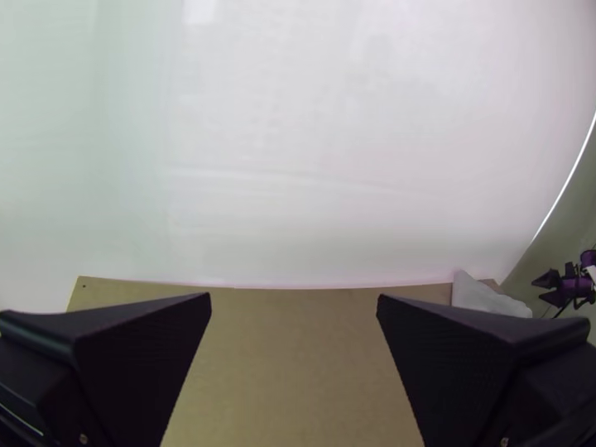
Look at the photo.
farther target (the spot at pixel (282, 213), the spot at pixel (222, 412))	The spot at pixel (282, 213)
dist the spot at pixel (232, 204) to the spot at pixel (494, 176)	630 mm
the spot at pixel (377, 333) depth	564 mm
measured distance the spot at pixel (282, 213) to the spot at pixel (377, 333)	323 mm
straight-line distance the spot at pixel (267, 308) to the spot at pixel (222, 412)	237 mm
camera range to the spot at pixel (494, 176)	597 mm
sensor-to-spot at pixel (232, 204) distance	483 mm
